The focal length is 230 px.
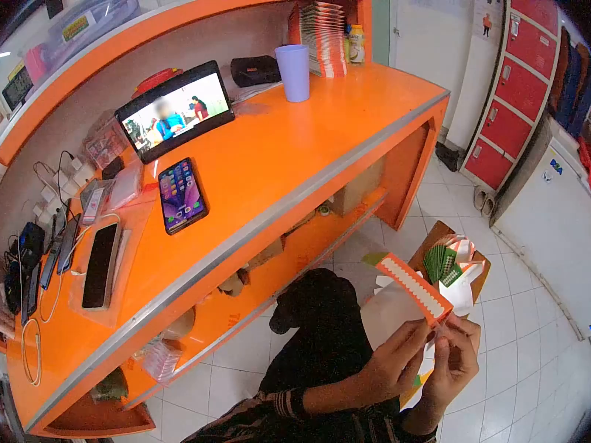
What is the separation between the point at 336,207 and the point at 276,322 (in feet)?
2.01

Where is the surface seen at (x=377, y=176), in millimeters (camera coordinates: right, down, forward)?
(410, -225, 1066)

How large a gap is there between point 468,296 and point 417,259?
0.747ft

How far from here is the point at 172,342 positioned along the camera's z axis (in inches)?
30.38

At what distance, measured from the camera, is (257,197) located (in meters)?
0.48

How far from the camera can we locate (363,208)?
1.12 meters

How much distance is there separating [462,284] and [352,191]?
2.174ft

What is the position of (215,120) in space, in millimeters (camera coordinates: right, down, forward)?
(-186, -240, 474)

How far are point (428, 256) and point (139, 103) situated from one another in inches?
34.70

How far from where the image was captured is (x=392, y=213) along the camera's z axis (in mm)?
1184

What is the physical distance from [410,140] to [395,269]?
866 millimetres

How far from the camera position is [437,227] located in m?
0.73

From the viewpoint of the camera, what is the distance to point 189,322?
2.662 feet

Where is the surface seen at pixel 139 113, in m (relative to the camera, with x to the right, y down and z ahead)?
(-0.336, -0.238, 0.364)

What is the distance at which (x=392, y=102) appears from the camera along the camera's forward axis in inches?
41.35

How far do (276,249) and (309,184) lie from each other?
2.248 feet

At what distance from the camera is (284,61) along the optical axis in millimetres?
432

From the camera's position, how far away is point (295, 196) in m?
0.33
